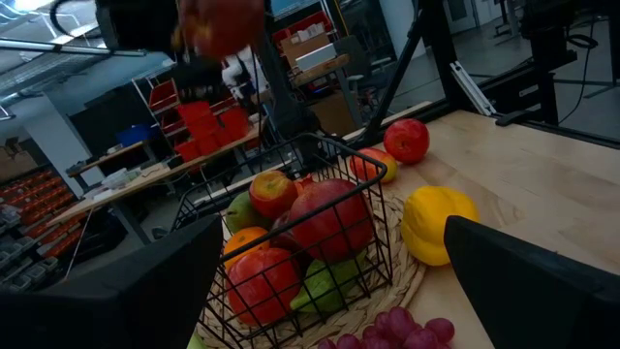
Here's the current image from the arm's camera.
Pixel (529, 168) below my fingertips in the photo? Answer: Nope.
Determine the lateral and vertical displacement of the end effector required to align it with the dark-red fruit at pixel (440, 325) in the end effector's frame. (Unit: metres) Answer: Go 0.086 m right and 0.130 m down.
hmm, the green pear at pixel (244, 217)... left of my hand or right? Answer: I'd say left.
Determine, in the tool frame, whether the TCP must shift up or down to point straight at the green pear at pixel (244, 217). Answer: Move down.
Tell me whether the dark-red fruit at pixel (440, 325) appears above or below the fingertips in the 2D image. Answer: In the 2D image, the dark-red fruit at pixel (440, 325) is below the fingertips.
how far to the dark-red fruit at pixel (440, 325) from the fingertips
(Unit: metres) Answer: 0.179 m from the fingertips.
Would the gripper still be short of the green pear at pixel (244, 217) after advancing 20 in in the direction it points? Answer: nope
